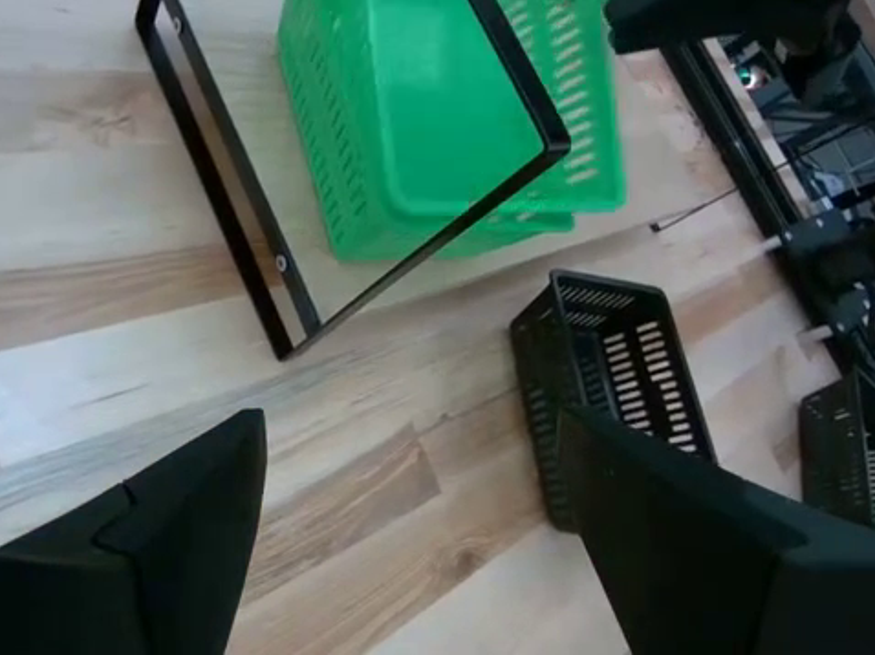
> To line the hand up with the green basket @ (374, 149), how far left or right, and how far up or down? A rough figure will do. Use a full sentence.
The lateral and vertical move bringing the gripper in line with the green basket @ (374, 149) is 4mm left and 44mm up.
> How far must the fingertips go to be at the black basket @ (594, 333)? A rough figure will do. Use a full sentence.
The gap between the jaw tips and the black basket @ (594, 333) is about 355mm.
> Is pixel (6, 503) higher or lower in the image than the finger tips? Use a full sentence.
In the image, pixel (6, 503) appears lower than the finger tips.
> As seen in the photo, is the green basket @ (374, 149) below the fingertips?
No.
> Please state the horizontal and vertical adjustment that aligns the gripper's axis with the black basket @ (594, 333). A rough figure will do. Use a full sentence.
In gripper coordinates, pointing the fingers straight at the black basket @ (594, 333) calls for a shift of 159mm right and 91mm down.
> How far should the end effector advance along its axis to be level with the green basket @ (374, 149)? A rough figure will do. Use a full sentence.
Counting only the direction the gripper points, the green basket @ (374, 149) is ahead of the jaw tips by 130mm.
